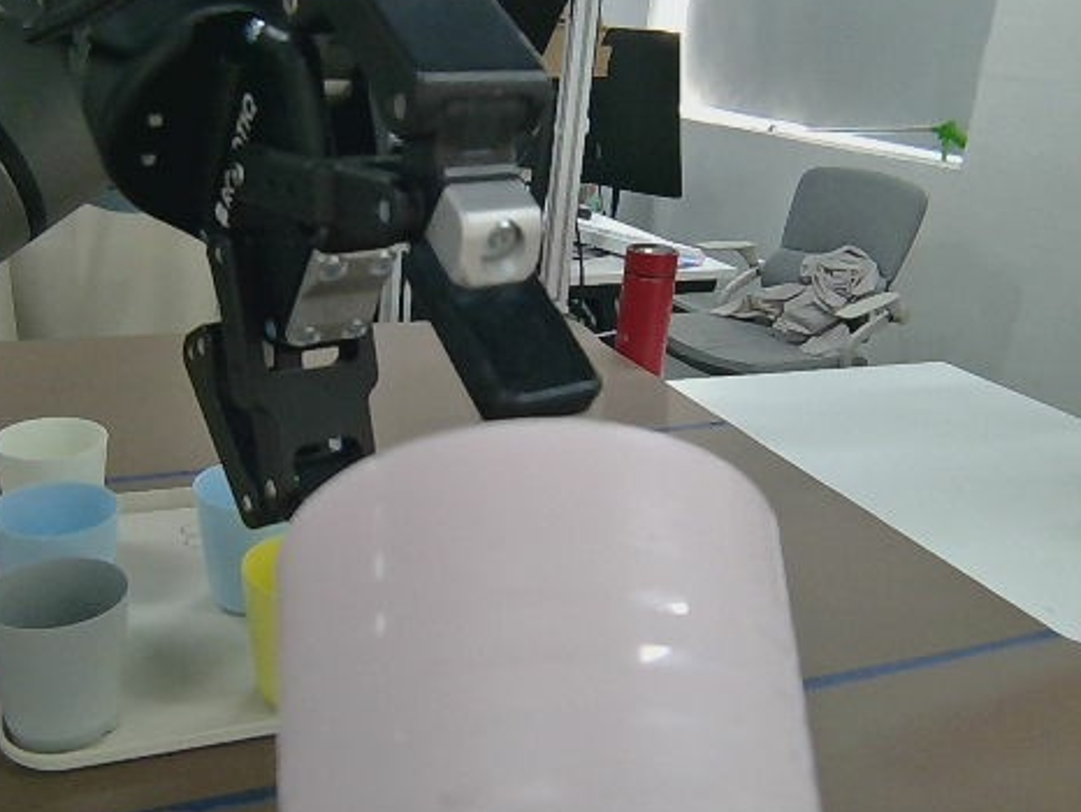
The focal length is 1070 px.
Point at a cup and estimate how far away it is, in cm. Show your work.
Pixel: (35, 646)
Opposite edges: (51, 560), (51, 750)
Apparent size = 750 − 560 = 190 px
Actual size ≈ 10.0 cm
Distance from the camera = focal length × actual size / apparent size = 1070 × 10.0 / 190 = 56.3 cm
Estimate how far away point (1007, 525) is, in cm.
115.1
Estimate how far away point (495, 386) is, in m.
0.222
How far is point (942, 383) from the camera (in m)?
1.601
